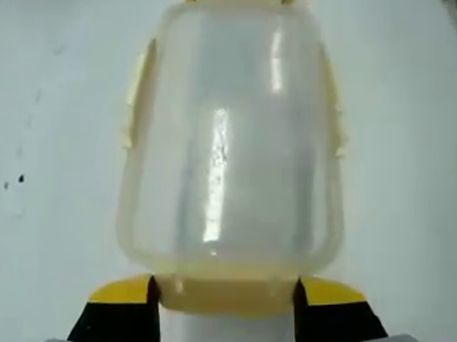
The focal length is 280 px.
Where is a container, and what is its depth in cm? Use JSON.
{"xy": [232, 205], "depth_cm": 18.3}
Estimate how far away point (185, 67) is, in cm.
22.5
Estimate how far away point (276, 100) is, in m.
0.211
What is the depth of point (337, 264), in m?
0.208
